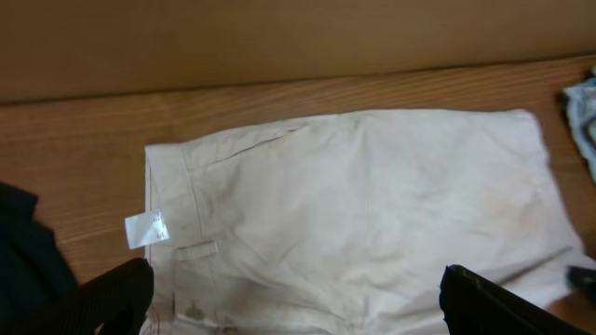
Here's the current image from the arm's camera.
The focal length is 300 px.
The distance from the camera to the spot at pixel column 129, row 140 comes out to 15 inches.
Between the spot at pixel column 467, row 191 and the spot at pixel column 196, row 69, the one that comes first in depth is the spot at pixel column 196, row 69.
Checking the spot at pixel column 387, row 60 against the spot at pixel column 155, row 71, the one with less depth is the spot at pixel column 155, row 71.
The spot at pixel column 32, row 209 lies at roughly 13 inches from the camera.
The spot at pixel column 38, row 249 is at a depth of 13 inches.
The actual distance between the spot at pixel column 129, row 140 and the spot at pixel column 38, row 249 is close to 6 inches.
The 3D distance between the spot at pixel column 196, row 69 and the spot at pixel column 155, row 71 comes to 2 inches.
